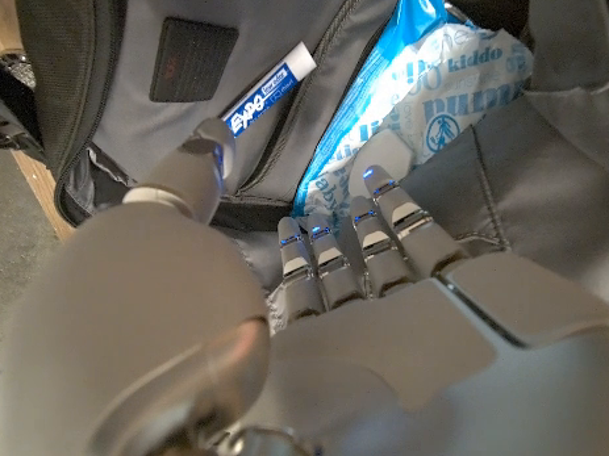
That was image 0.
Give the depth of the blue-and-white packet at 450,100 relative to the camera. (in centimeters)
Around 22.8 centimetres
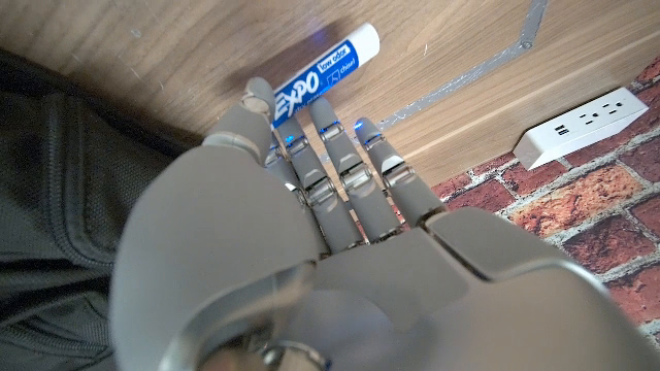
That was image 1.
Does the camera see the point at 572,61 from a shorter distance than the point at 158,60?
No
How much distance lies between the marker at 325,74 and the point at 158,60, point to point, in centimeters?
Around 11.3 centimetres
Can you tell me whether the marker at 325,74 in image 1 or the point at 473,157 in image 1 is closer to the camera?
The marker at 325,74 in image 1
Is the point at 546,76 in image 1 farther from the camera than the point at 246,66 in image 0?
Yes
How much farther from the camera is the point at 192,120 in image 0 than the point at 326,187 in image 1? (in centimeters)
9.8 centimetres
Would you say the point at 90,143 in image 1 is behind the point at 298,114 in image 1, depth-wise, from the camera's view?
No
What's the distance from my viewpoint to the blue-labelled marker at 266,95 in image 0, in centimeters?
Around 21.7 centimetres
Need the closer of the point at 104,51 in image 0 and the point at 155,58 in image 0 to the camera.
The point at 104,51 in image 0
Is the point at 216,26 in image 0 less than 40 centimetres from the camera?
Yes
